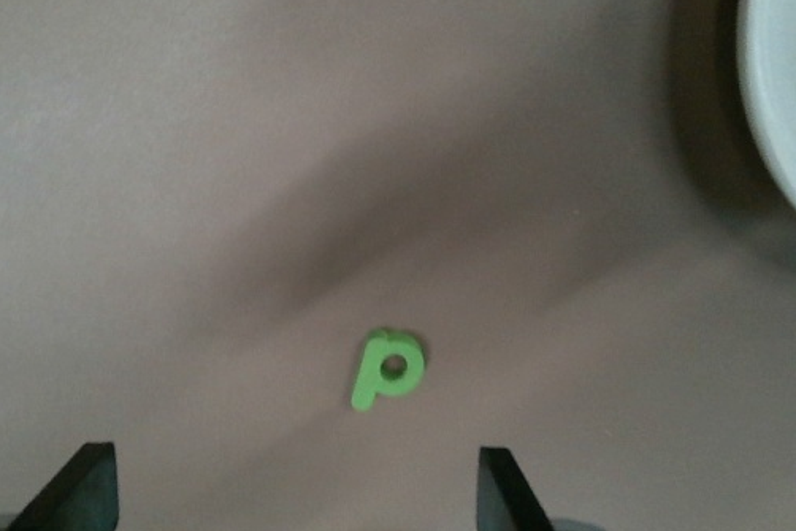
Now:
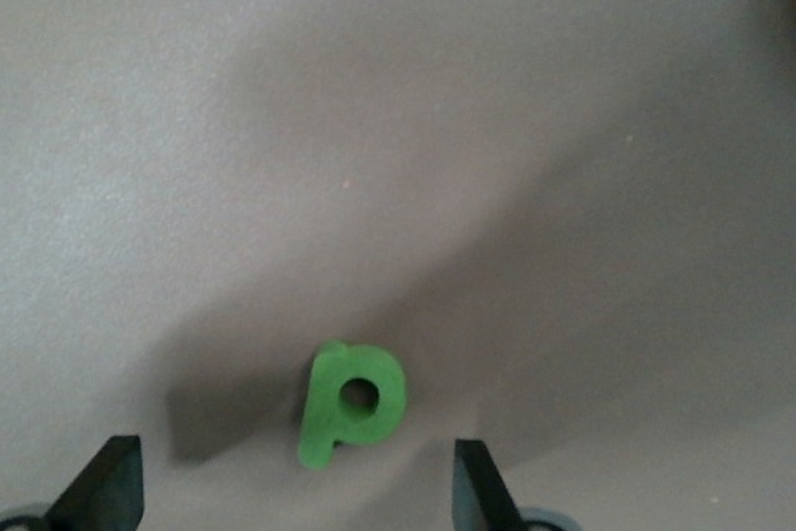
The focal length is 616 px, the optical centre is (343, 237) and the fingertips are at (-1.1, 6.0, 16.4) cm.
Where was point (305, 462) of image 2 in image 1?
[355, 406]
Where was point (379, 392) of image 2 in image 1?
[407, 362]
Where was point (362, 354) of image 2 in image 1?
[396, 339]
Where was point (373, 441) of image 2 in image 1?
[404, 392]
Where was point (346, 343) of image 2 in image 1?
[384, 331]
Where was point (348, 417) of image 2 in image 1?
[386, 378]
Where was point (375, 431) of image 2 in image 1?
[404, 387]
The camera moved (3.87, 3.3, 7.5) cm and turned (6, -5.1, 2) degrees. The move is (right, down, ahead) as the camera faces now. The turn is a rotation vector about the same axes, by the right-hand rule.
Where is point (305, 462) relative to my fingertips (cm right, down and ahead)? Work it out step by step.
In image 1: (355, 406)
Lens distortion: small
With the camera's turn undone = (355, 406) rotated by (-6, 5.1, -2) degrees = (419, 477)
Shift in x = 419 − 305 = 114 px
Pixels from centre = 419 − 343 = 76 px
Depth = (focal length × move right − pixels from centre × move ahead) / shift = (616 × 3.87 − 76 × 7.5) / 114 = (2383.92 − 570) / 114 = 1813.92 / 114 = 15.9 cm
Right of the camera = (x − centre x) × depth / focal length = (305 − 343) × 15.9 / 616 = -1.0 cm
Down from the camera = (y − centre y) × depth / focal length = (462 − 237) × 15.9 / 616 = 5.8 cm
Offset = (right, down, depth) − fingertips = (-1.0, 5.8, 15.9) − (-1.1, 6.0, 16.4) = (0.1, -0.2, -0.5) cm
If I closed now, would that point be between the fingertips? yes
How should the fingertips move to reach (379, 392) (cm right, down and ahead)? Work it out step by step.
In image 1: (407, 362)
Lens distortion: small
With the camera's turn undone = (407, 362) rotated by (-6, 5.1, -2) degrees = (471, 430)
Shift in x = 471 − 379 = 92 px
Pixels from centre = 471 − 343 = 128 px
Depth = (focal length × move right − pixels from centre × move ahead) / shift = (616 × 3.87 − 128 × 7.5) / 92 = (2383.92 − 960) / 92 = 1423.92 / 92 = 15.5 cm
Right of the camera = (x − centre x) × depth / focal length = (379 − 343) × 15.5 / 616 = 0.9 cm
Down from the camera = (y − centre y) × depth / focal length = (392 − 237) × 15.5 / 616 = 3.9 cm
Offset = (right, down, depth) − fingertips = (0.9, 3.9, 15.5) − (-1.1, 6.0, 16.4) = (2.0, -2.1, -0.9) cm
If I closed now, would that point be between the fingertips? no
